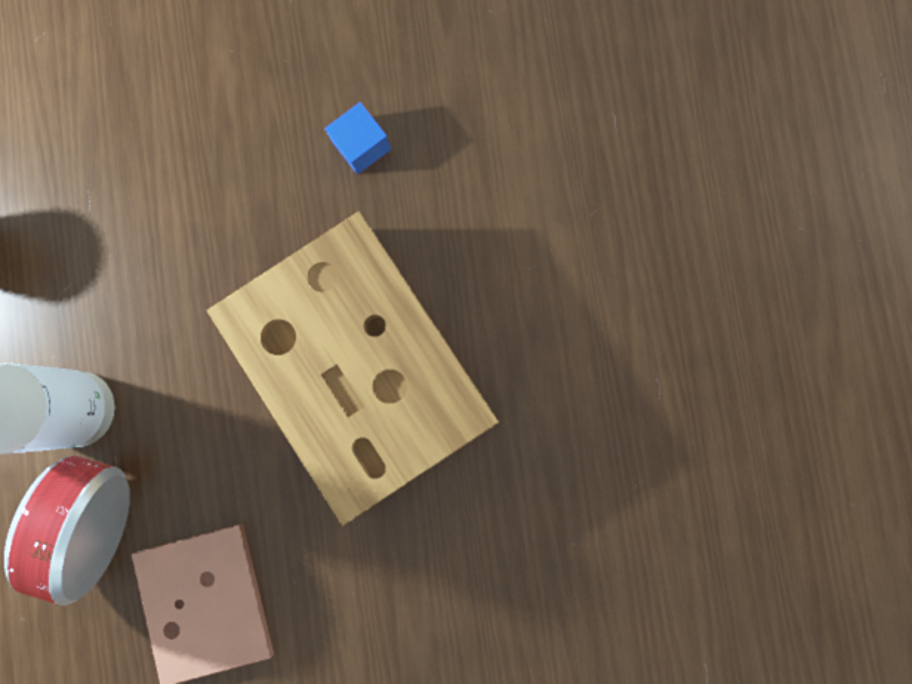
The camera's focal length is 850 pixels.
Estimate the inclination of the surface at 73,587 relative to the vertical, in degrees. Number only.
0
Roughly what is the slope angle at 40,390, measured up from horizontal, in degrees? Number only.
90
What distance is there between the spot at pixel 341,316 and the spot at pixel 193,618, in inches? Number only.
9
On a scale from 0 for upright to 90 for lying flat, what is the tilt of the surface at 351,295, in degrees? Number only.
90
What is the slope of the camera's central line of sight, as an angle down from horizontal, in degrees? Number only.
85
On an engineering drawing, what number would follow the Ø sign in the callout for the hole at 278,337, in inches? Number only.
1
